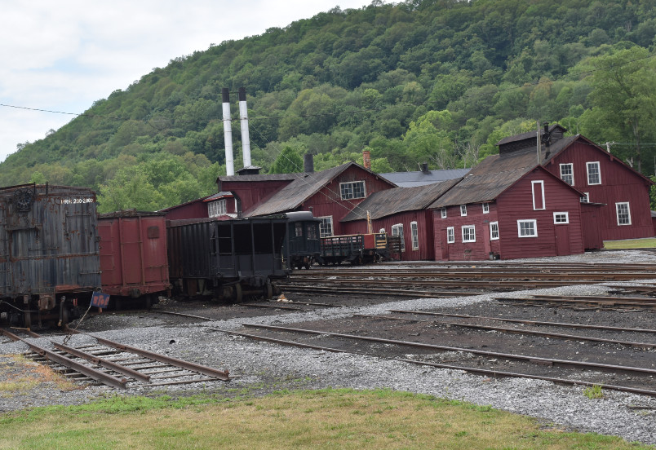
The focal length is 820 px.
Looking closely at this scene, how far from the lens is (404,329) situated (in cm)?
1704

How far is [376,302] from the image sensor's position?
2383cm

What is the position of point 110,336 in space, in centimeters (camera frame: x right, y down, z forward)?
(-503, 258, 1884)

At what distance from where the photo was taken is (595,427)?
318 inches

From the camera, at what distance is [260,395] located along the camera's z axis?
1056cm

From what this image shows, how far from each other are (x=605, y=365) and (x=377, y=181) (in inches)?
2108

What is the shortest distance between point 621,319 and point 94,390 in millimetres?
10499

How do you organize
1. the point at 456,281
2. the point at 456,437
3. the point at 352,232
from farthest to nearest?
the point at 352,232
the point at 456,281
the point at 456,437

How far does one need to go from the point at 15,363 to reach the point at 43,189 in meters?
8.00

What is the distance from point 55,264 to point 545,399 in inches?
619

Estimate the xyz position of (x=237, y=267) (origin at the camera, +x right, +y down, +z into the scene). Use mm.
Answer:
(-2903, 1379, 26293)

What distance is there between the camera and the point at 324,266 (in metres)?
48.9

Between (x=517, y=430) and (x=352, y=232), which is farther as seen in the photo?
(x=352, y=232)

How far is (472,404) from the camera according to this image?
9333mm

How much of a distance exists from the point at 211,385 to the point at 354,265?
37.9m

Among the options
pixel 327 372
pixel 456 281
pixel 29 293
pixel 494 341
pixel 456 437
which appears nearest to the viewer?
pixel 456 437

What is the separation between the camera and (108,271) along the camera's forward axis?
25.5 metres

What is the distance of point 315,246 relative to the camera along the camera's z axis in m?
43.3

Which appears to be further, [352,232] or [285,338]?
[352,232]

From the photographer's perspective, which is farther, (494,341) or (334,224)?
(334,224)

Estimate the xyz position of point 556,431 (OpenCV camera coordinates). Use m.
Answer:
(2.17, 1.96, 7.85)

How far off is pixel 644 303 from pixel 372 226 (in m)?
40.9

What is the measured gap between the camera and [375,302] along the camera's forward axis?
23.9 meters
